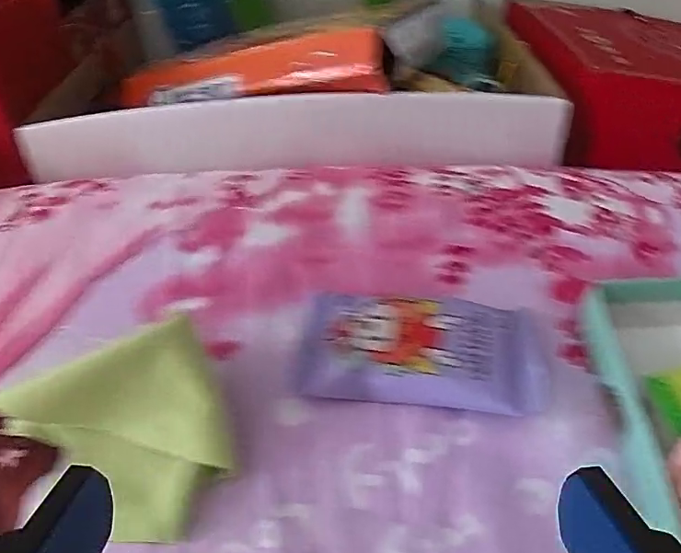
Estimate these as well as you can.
In the real scene, the surface at (x=190, y=277) and the surface at (x=224, y=326) are separated by 4.2 centimeters, point to point.
The surface at (x=610, y=125) has a depth from the camera of 42.0 centimeters.
In camera coordinates, the surface at (x=311, y=297) has a depth of 26.7 centimeters.
